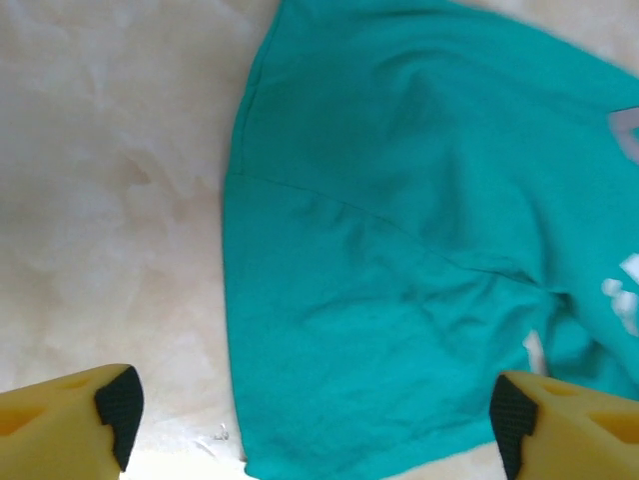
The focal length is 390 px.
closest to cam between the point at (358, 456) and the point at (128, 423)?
The point at (128, 423)
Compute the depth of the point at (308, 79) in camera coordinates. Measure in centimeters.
Around 16.8 cm
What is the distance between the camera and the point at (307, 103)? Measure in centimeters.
Around 16.8 cm
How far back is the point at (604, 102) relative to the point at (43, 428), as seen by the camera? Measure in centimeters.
Around 15.3 cm
